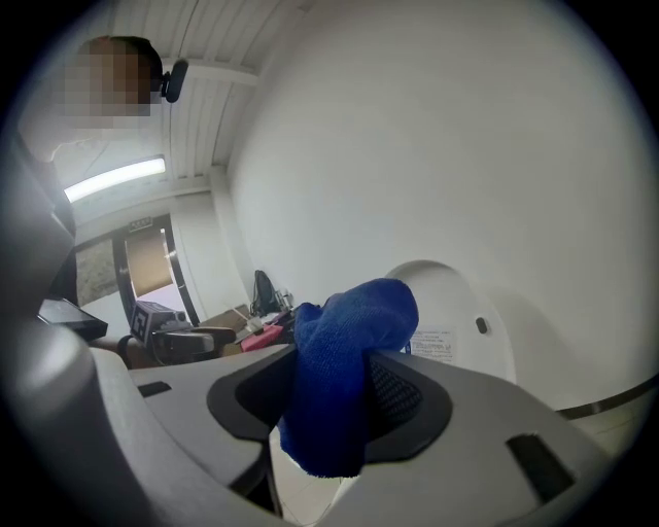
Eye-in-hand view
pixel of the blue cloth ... <341, 361>
